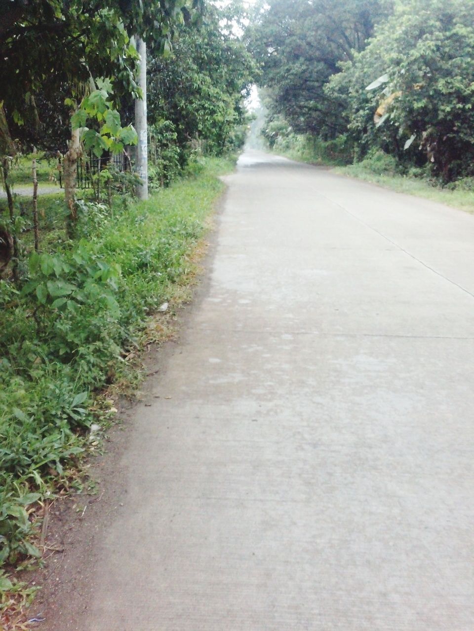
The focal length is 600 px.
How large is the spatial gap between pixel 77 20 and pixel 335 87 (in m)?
27.9

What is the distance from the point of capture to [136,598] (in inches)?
97.8

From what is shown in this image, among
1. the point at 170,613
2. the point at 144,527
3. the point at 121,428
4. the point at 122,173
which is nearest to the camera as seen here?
the point at 170,613

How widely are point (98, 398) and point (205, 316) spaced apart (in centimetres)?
207

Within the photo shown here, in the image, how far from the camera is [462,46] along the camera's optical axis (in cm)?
1783

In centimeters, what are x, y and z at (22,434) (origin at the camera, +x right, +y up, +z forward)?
(-123, -69, 346)

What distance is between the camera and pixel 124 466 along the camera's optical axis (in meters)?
3.45

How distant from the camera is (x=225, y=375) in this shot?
464 centimetres

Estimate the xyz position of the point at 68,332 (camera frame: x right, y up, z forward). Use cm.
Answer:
(-132, -13, 470)

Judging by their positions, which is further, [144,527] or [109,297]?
[109,297]

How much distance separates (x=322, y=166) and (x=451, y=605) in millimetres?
36208

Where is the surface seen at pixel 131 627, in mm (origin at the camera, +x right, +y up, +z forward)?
(-413, -1225, 2350)

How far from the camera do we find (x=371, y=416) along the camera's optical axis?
157 inches

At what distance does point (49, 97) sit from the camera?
6648mm

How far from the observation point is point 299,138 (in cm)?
5034

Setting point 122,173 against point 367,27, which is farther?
point 367,27

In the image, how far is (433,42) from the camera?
17.3 metres

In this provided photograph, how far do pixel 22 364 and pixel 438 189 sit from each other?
16.8 metres

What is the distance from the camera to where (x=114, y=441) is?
371cm

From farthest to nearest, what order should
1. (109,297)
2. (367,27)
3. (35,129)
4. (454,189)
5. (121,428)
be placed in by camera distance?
(367,27) → (454,189) → (35,129) → (109,297) → (121,428)

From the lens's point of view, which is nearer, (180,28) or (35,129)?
(180,28)

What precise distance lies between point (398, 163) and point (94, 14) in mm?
21837

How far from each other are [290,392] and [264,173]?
25.6m
